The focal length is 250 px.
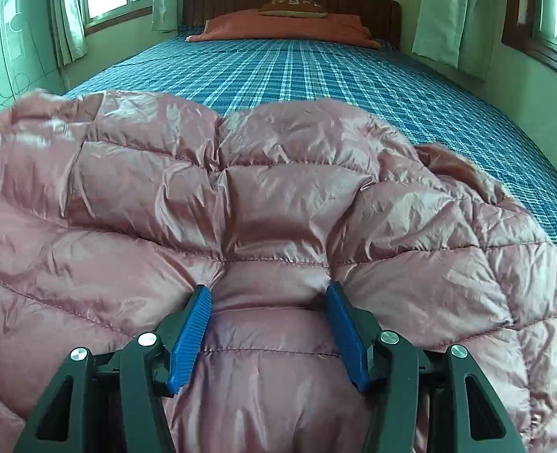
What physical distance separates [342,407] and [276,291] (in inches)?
2.40

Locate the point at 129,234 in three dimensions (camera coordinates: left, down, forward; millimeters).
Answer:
(82, 4, 122)

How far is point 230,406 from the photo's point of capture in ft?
0.257

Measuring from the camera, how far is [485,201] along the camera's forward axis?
16.5 centimetres

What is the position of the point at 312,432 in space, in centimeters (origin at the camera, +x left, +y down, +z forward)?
(-1.4, 7.8, 7.3)

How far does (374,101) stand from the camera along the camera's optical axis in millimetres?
357

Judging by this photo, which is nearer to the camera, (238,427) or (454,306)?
(238,427)

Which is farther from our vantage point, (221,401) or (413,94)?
(413,94)

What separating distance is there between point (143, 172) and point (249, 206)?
0.065m

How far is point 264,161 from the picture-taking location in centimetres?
14.5

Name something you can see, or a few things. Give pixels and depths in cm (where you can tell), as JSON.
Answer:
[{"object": "blue plaid bed", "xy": [306, 72], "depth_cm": 45.0}, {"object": "orange pillow", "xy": [286, 27], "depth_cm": 103.1}, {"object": "small brown cushion", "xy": [291, 7]}]

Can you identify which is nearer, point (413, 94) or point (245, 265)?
point (245, 265)

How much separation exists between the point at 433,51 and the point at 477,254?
0.876m

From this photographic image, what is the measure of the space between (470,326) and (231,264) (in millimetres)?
132

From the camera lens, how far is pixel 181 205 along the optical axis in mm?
124

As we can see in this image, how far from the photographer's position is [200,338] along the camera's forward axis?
0.091 meters

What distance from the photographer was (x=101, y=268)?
104mm

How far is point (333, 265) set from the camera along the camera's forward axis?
5.20 inches
